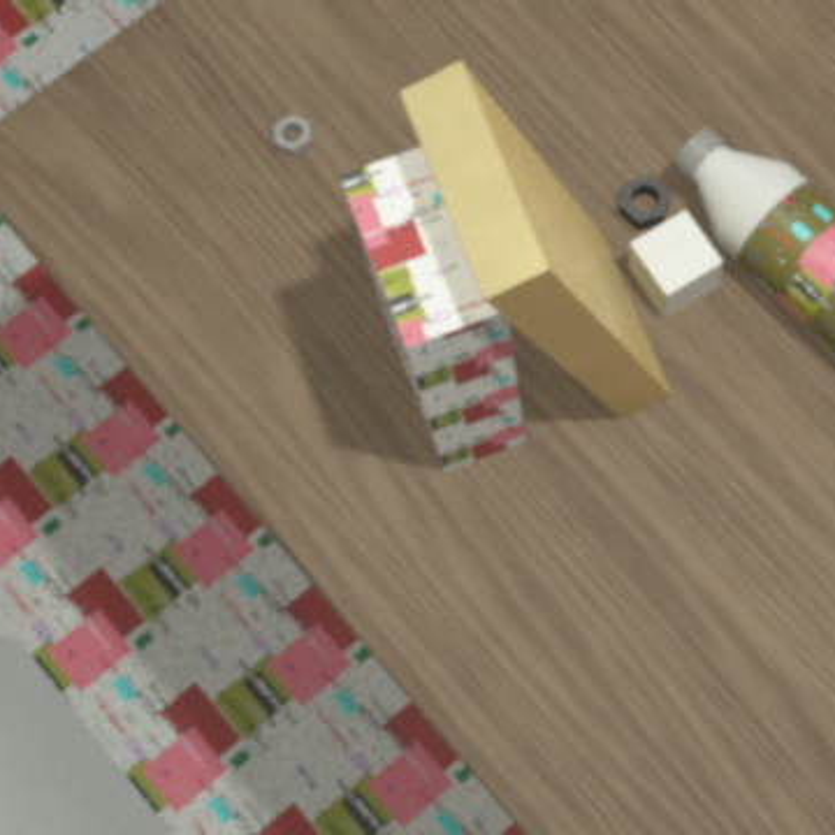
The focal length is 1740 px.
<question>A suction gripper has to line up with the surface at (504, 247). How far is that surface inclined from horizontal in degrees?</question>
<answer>around 15°</answer>
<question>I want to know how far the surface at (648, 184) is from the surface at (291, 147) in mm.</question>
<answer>around 203 mm</answer>
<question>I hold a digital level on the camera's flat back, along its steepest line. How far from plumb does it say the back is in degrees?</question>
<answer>around 72°</answer>
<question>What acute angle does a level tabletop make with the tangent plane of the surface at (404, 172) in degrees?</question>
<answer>around 0°</answer>
